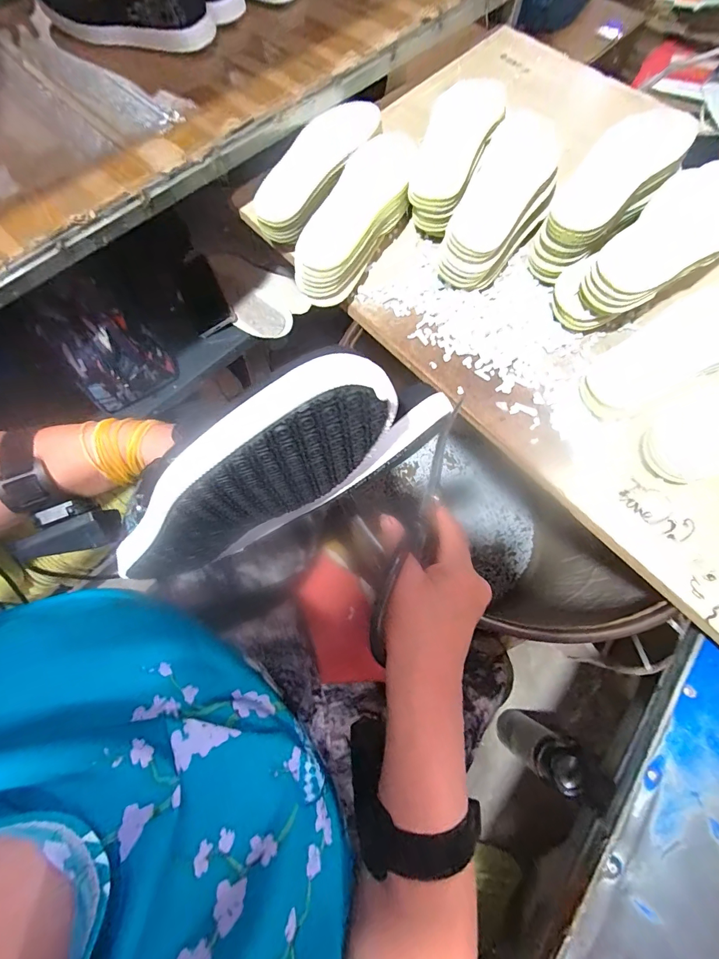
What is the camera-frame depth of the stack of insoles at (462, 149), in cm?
50.0
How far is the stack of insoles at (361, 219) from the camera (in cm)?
48.1
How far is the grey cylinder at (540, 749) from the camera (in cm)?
73.4
